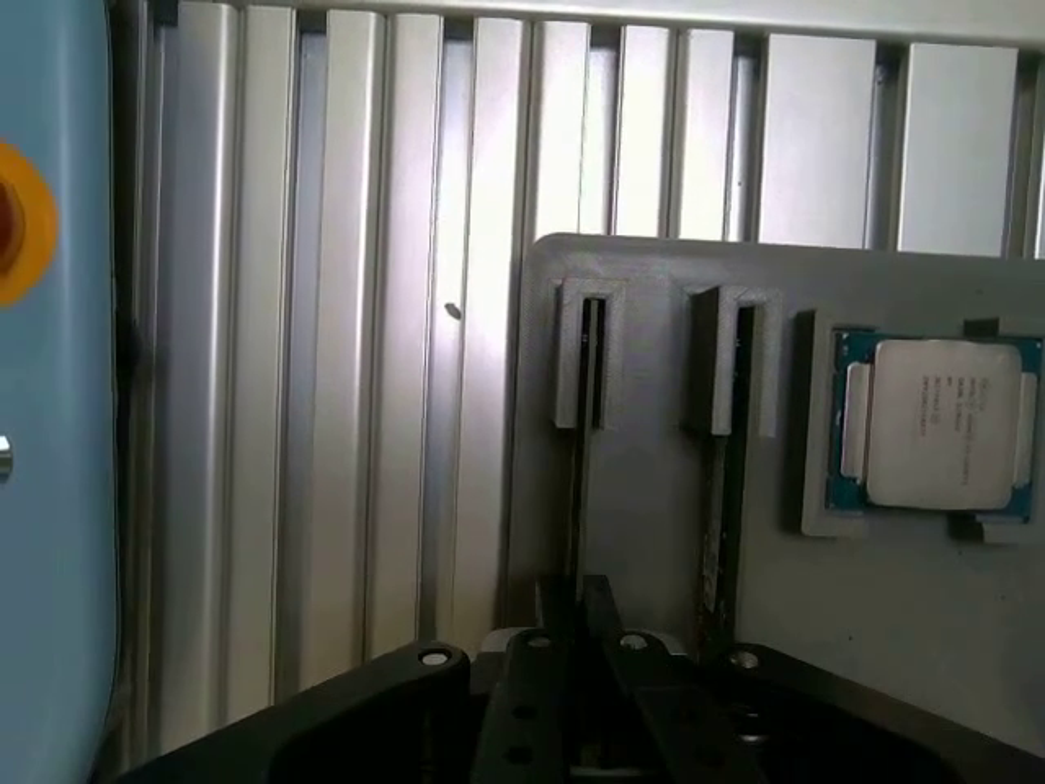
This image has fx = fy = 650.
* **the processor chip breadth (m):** 0.05
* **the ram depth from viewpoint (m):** 0.16
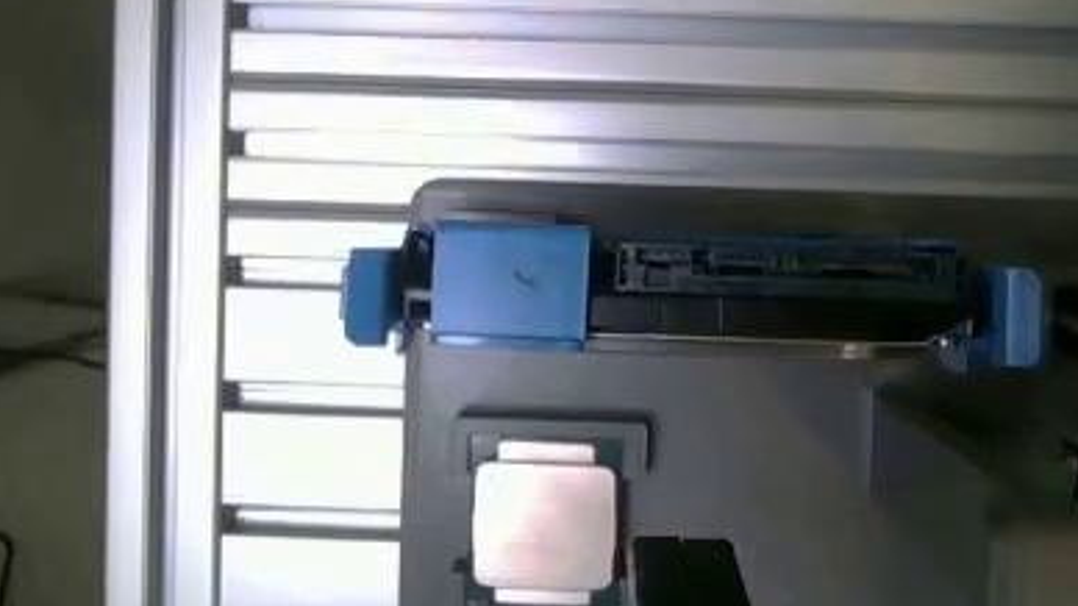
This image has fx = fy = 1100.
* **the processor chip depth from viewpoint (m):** 0.32
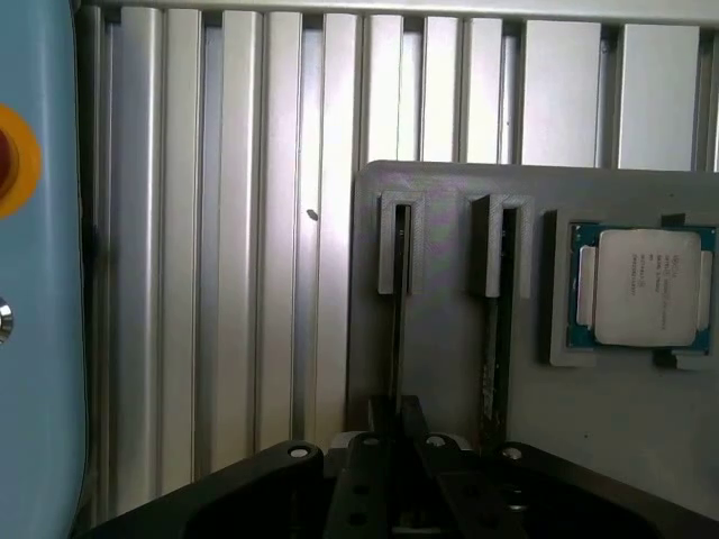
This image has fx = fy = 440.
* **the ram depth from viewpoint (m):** 0.17
